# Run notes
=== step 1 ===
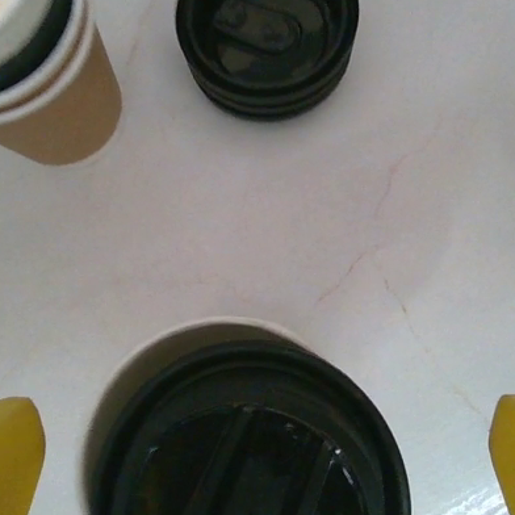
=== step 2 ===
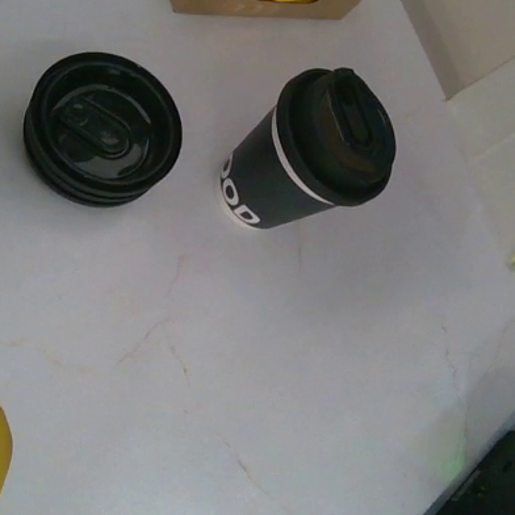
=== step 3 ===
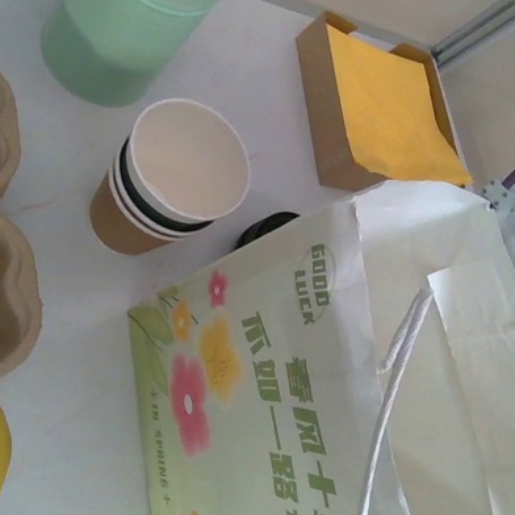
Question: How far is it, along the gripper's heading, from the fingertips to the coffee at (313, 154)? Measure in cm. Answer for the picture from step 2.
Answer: 22.4 cm

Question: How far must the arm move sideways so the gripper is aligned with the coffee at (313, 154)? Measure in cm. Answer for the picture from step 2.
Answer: Right: 3.0 cm

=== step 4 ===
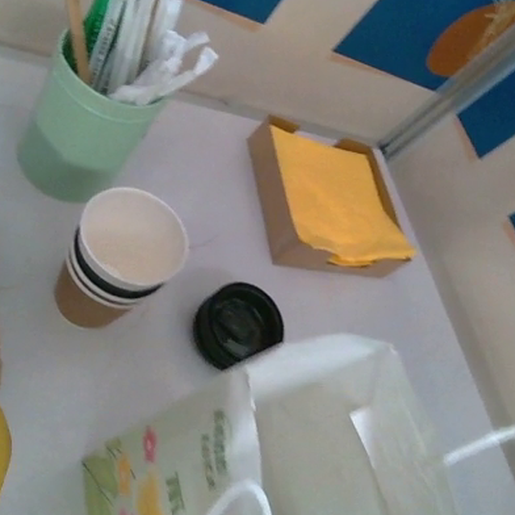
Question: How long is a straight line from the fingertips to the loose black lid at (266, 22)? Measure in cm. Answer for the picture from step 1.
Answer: 22.5 cm

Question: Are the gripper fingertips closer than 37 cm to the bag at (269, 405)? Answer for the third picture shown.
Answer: Yes

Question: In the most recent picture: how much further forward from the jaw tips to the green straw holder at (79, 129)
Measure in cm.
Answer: 38.0 cm

